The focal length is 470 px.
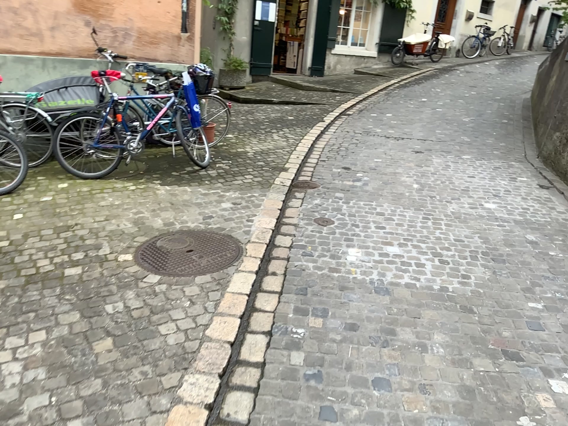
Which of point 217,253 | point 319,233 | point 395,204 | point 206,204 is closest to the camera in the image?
point 217,253

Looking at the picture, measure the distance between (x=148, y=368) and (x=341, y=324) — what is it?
1.05 metres

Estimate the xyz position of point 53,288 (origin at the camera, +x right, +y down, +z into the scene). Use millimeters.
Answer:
(-1331, 443, 2785)

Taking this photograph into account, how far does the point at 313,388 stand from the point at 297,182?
2.96 m

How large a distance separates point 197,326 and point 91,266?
1011mm

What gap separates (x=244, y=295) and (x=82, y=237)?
1.43 meters

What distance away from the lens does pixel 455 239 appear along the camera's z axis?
3.76m

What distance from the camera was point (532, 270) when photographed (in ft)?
10.9

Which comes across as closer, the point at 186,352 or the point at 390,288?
the point at 186,352

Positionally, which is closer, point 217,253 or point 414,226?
point 217,253

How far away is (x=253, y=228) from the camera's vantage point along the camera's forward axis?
3668mm

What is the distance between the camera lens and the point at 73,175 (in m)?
4.73

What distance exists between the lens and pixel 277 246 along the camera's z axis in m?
3.49

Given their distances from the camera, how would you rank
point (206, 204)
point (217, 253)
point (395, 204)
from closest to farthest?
point (217, 253), point (206, 204), point (395, 204)

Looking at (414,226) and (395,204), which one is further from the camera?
(395,204)

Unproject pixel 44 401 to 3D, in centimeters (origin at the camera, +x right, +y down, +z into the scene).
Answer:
(-97, 78, 196)

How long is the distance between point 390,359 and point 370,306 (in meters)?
0.48

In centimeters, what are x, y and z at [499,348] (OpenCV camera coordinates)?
(115, 71, 248)

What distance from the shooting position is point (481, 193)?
16.0 feet

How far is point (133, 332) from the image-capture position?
7.88 ft

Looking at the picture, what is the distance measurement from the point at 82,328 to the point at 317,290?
4.44 feet

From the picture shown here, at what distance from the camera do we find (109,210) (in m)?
3.93

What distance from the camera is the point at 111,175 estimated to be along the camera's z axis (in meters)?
4.78
